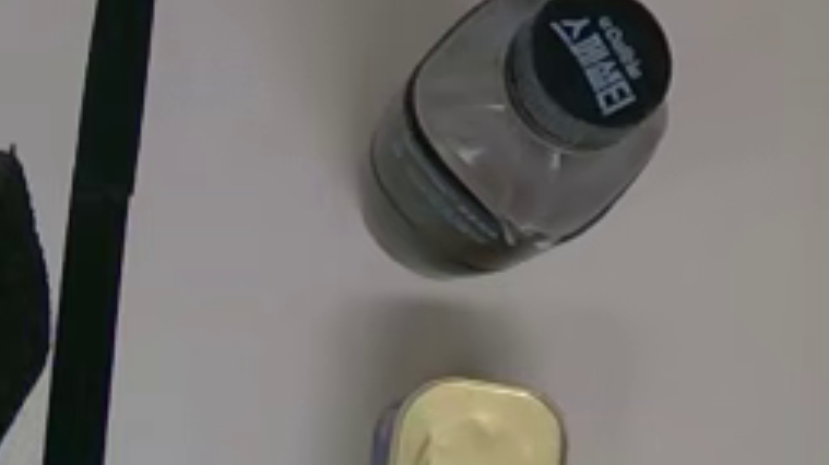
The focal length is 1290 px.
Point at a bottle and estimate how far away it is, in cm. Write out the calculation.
Pixel: (525, 122)
Opposite edges: (434, 47), (600, 214)
Apparent size = sqrt((600 - 434)^2 + (214 - 47)^2) = 235 px
True size: about 6.4 cm
Depth = focal length * true size / apparent size = 1290 * 6.4 / 235 = 35.1 cm
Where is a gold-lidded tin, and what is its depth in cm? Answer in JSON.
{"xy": [466, 463], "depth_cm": 40.1}
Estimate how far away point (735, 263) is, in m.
0.500
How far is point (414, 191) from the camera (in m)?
0.378
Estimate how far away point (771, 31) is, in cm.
53.5
